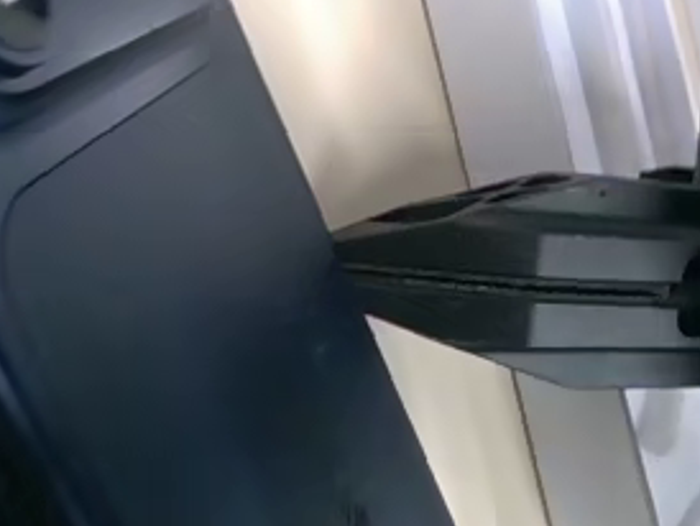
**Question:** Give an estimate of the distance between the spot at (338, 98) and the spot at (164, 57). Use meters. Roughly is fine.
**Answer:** Approx. 0.08 m

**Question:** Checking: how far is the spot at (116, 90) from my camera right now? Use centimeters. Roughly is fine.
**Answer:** Approx. 8 cm

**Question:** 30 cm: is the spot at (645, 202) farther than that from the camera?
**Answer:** Nope

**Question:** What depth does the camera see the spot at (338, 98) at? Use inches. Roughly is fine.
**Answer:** Approx. 6 in

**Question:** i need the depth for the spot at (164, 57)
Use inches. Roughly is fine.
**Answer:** Approx. 4 in

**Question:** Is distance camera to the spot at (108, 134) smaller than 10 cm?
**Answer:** Yep

